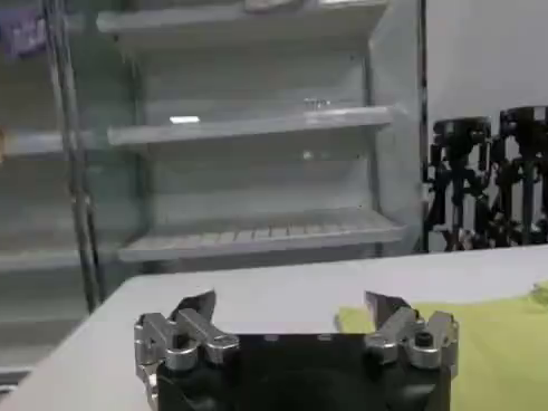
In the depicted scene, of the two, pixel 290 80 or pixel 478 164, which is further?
pixel 290 80

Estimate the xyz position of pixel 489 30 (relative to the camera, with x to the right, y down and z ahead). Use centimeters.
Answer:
(93.7, -76.0, 161.3)

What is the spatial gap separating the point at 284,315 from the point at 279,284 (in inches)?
4.38

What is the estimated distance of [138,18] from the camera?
3.396ft

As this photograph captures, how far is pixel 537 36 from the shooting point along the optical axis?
163.0cm

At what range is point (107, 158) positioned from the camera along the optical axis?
1143 mm

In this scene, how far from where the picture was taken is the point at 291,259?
147.6cm

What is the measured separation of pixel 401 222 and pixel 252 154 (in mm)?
617

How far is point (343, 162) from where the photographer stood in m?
1.47

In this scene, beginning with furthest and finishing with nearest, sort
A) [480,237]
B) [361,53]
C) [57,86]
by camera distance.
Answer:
[361,53] → [480,237] → [57,86]

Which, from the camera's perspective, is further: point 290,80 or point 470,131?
point 290,80

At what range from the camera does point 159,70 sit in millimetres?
1412

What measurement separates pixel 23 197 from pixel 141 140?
2.401 feet

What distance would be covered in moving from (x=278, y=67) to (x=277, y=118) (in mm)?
451

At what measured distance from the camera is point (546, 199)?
4.621 ft

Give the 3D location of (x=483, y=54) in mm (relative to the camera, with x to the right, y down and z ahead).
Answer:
(921, -664, 1627)

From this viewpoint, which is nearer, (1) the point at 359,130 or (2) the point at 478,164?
(2) the point at 478,164

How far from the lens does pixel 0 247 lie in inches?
49.96

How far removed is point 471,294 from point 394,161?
756mm

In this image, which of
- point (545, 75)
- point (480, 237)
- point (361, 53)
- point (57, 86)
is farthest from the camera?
point (545, 75)

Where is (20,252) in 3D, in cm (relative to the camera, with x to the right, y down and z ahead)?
(-82.9, 15.5, 118.2)

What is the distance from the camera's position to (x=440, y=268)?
0.62m

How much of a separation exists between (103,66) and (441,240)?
1.36m
